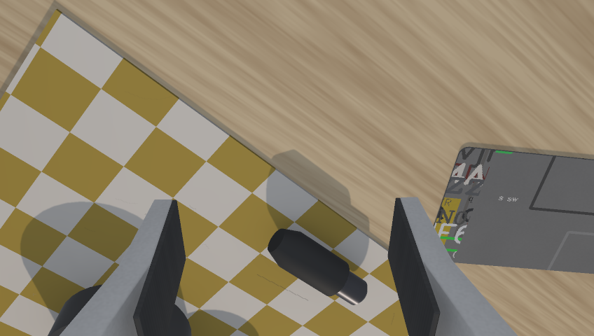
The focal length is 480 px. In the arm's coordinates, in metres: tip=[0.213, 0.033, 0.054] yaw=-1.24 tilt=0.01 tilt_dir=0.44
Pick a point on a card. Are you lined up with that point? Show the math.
Card: pixel (519, 210)
Spot straight below the gripper: (286, 142)
Error right in the image: about 0.090 m
Error up in the image: about -0.030 m
Image right, in the arm's axes = (cos(yaw), sin(yaw)) = (cos(-1.24), sin(-1.24)) = (0.325, -0.946)
Image up, in the arm's axes = (-sin(yaw), cos(yaw)) = (0.946, 0.325)
Move = error right * image right + error up * image up = 0.090 * (0.325, -0.946) + (-0.030) * (0.946, 0.325) = (0.001, -0.095) m
Goal = tip + move = (0.213, 0.033) + (0.001, -0.095) = (0.214, -0.062) m
Distance to move = sqrt(0.001^2 + (-0.095)^2) = 0.095 m
Lined up (within 0.02 m)? 0.095 >= 0.02, so no
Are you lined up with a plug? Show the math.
Plug: pixel (316, 266)
Spot straight below the gripper: (286, 142)
Error right in the image: about 0.011 m
Error up in the image: about -0.045 m
Image right, in the arm's axes = (cos(yaw), sin(yaw)) = (cos(-1.24), sin(-1.24)) = (0.325, -0.946)
Image up, in the arm's axes = (-sin(yaw), cos(yaw)) = (0.946, 0.325)
Move = error right * image right + error up * image up = 0.011 * (0.325, -0.946) + (-0.045) * (0.946, 0.325) = (-0.039, -0.025) m
Goal = tip + move = (0.213, 0.033) + (-0.039, -0.025) = (0.174, 0.008) m
Distance to move = sqrt((-0.039)^2 + (-0.025)^2) = 0.046 m
Lined up (within 0.02 m)? 0.046 >= 0.02, so no
